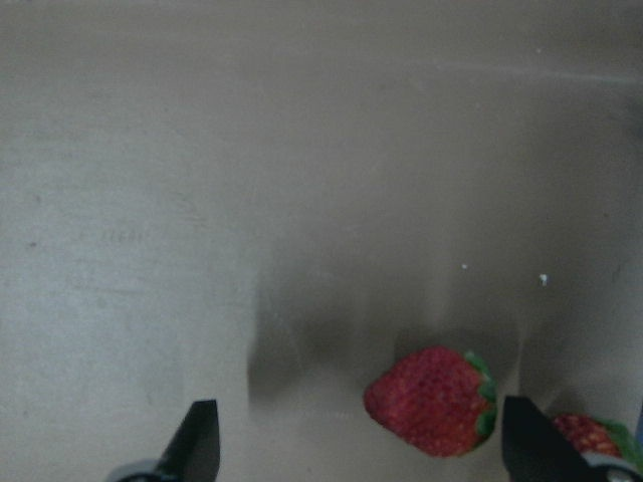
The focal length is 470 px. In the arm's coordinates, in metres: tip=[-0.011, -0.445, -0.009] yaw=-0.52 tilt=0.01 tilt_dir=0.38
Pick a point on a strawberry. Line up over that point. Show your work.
Strawberry: at (434, 399)
Going straight down, the gripper lands at: (358, 408)
Gap right in the picture: about 0.022 m
Gap up in the picture: about 0.012 m
Picture right, in the arm's axes = (cos(yaw), sin(yaw)) = (cos(-0.52), sin(-0.52)) = (0.868, -0.497)
Picture up, in the arm's axes = (-sin(yaw), cos(yaw)) = (0.497, 0.868)
Move = gap right * picture right + gap up * picture up = 0.022 * (0.868, -0.497) + 0.012 * (0.497, 0.868) = (0.025, -0.001) m
Goal = tip + move = (-0.011, -0.445) + (0.025, -0.001) = (0.014, -0.446) m
Length of the move = sqrt(0.025^2 + (-0.001)^2) = 0.025 m
Lined up to begin with (within 0.02 m)? 0.025 >= 0.02, so no
